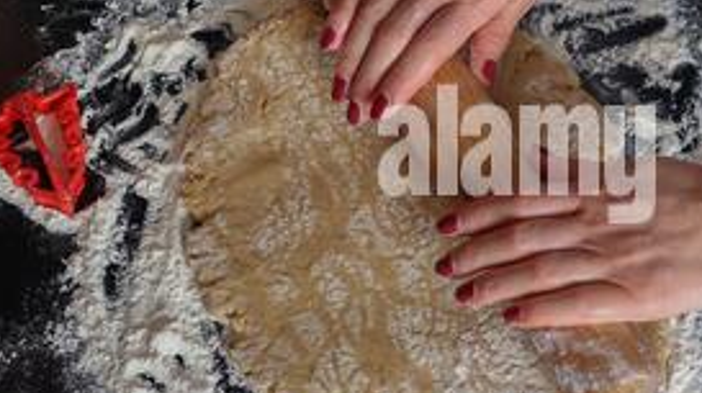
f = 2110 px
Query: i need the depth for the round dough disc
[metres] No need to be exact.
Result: ~1.07 m
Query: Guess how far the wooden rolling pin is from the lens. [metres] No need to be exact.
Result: ~1.02 m
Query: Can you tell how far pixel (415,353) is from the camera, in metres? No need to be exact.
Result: ~1.06 m
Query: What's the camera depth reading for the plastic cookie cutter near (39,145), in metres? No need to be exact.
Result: ~1.10 m
